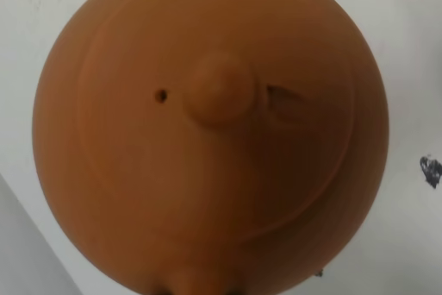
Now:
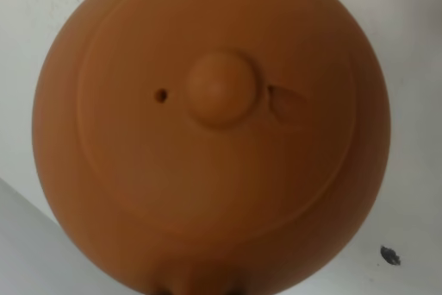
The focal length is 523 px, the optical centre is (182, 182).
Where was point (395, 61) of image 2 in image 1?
[389, 77]
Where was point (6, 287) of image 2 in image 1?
out of view
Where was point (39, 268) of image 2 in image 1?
out of view
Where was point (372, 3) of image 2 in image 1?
[390, 17]
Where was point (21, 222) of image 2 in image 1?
out of view
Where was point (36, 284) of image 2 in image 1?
out of view
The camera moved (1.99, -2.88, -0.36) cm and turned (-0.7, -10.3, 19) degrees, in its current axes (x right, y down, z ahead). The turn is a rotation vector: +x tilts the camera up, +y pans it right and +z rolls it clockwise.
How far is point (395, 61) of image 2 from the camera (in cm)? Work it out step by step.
In image 1: (389, 77)
Lens distortion: small
With the camera's turn undone = (389, 77) rotated by (0.7, 10.3, -19) degrees = (454, -23)
Shift in y = -23 - 61 = -84 px
Pixels from centre = -23 - 182 = -205 px
Depth = (focal length * move down - pixels from centre * move ahead) / shift = (523 * (-2.88) - (-205) * (-0.36)) / (-84) = (-1506.24 - 73.8) / (-84) = -1580.04 / (-84) = 18.8 cm
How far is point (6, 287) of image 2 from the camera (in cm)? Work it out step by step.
In image 1: out of view, so can't triangulate
Depth by eye: about 44.9 cm
